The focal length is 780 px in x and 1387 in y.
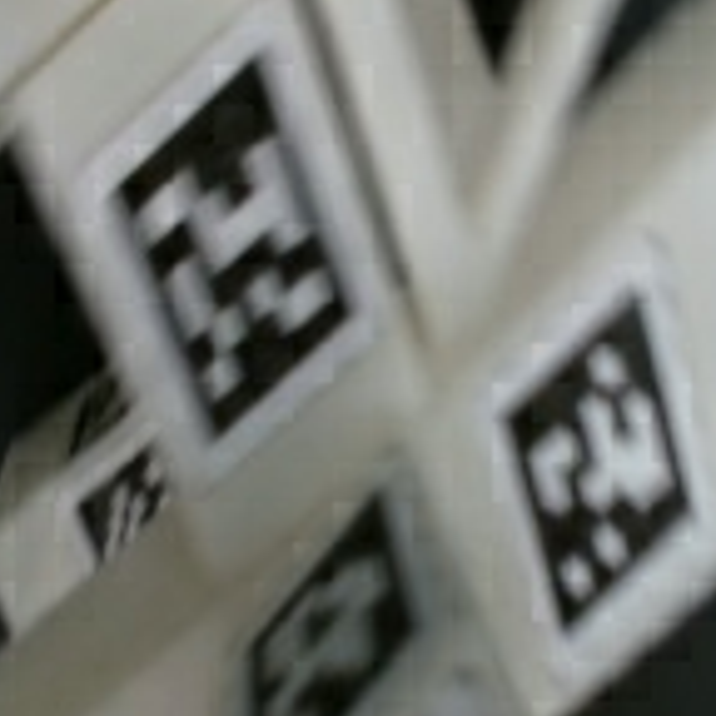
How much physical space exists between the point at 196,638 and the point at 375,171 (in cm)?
3.9

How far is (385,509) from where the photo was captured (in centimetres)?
8.7

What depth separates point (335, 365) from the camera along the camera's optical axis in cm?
9.4

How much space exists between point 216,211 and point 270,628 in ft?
0.090

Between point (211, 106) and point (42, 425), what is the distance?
11.3 centimetres

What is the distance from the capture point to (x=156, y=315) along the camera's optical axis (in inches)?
3.60

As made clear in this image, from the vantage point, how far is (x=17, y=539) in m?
0.164

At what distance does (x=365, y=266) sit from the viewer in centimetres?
9.3

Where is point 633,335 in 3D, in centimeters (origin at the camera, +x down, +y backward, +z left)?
(-0.2, -9.7, -3.4)

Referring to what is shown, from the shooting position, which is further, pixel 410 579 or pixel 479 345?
pixel 479 345

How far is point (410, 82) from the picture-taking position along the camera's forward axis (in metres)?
0.096

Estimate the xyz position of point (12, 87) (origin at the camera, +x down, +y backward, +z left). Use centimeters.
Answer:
(-1.6, -8.6, 3.7)

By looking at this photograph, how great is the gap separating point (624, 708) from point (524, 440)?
12.6 cm

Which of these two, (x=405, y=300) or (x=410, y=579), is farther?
(x=405, y=300)

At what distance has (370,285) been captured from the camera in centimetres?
9.3

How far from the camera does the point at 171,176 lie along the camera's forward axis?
89 millimetres

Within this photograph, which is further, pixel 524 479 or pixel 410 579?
pixel 524 479

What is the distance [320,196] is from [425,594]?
0.030 m

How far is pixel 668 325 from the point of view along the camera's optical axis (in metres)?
0.097

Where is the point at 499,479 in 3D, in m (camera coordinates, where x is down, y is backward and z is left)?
(0.009, -0.098, -0.018)
